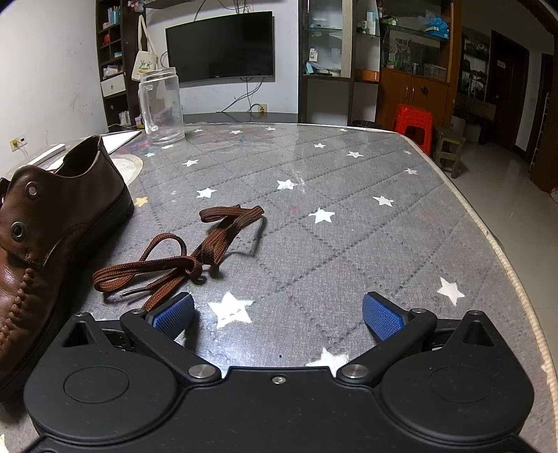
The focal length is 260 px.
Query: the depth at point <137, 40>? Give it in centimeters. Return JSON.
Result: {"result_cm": 168.1}
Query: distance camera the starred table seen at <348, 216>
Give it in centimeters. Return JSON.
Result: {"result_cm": 23.4}
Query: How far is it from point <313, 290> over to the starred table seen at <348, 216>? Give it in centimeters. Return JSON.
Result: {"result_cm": 9.6}
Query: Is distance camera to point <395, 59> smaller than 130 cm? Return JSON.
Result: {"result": false}
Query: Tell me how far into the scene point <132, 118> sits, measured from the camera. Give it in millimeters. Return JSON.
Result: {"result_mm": 2066}
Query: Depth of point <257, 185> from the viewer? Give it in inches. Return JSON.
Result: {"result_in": 11.1}
